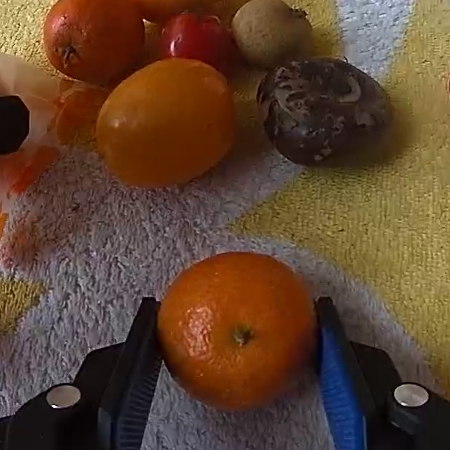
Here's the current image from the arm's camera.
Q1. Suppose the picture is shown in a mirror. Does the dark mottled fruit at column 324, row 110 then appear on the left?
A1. yes

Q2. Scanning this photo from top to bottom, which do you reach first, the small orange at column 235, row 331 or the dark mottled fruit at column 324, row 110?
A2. the dark mottled fruit

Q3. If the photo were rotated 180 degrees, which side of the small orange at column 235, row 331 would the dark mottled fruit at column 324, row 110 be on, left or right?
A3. left

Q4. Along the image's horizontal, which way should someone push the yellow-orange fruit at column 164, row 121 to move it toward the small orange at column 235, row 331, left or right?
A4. right

